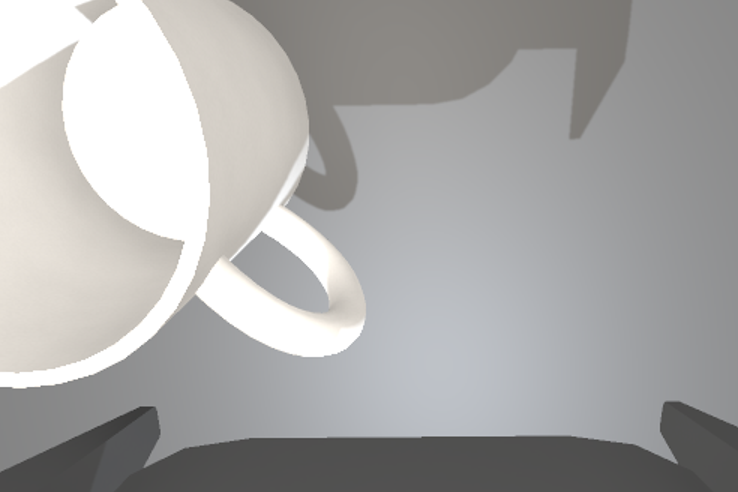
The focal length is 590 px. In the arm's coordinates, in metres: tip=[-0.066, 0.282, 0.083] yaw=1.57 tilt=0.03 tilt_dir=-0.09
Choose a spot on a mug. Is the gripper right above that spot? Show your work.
Mug: at (101, 168)
Where the gripper would land: (407, 285)
Offset right in the picture ≈ -0.100 m
Offset up in the picture ≈ 0.044 m
Picture right, in the arm's axes = (cos(yaw), sin(yaw)) = (cos(1.57), sin(1.57)) = (0.001, 1.000)
Picture up, in the arm's axes = (-sin(yaw), cos(yaw)) = (-1.000, 0.001)
Move = offset right × picture right + offset up × picture up = -0.100 × (0.001, 1.000) + 0.044 × (-1.000, 0.001) = (-0.044, -0.100) m
Target = tip + move = (-0.066, 0.282) + (-0.044, -0.100) = (-0.110, 0.182) m
Length of the move = √((-0.044)² + (-0.100)²) = 0.109 m
Lined up (within 0.02 m)? 0.109 ≥ 0.02, so no
